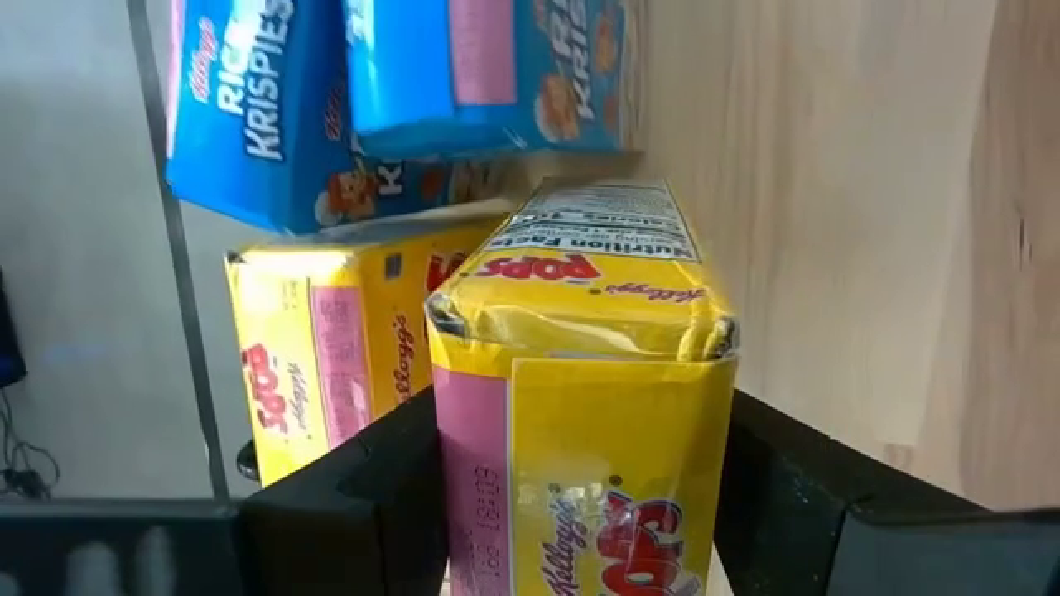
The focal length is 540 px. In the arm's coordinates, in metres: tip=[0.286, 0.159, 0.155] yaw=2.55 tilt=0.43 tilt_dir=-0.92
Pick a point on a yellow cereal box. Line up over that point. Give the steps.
Yellow cereal box: at (578, 315)
Spot straight below the gripper: (583, 395)
Offset right in the picture ~ 0.011 m
Offset up in the picture ~ 0.025 m
Picture right, in the arm's axes = (cos(yaw), sin(yaw)) = (cos(2.55), sin(2.55)) = (-0.830, 0.558)
Picture up, in the arm's axes = (-sin(yaw), cos(yaw)) = (-0.558, -0.830)
Move = offset right * picture right + offset up * picture up = 0.011 * (-0.830, 0.558) + 0.025 * (-0.558, -0.830) = (-0.023, -0.015) m
Goal = tip + move = (0.286, 0.159) + (-0.023, -0.015) = (0.263, 0.144) m
Distance to move = sqrt((-0.023)**2 + (-0.015)**2) = 0.027 m
Lined up before the move (within 0.02 m)? 0.027 >= 0.02, so no
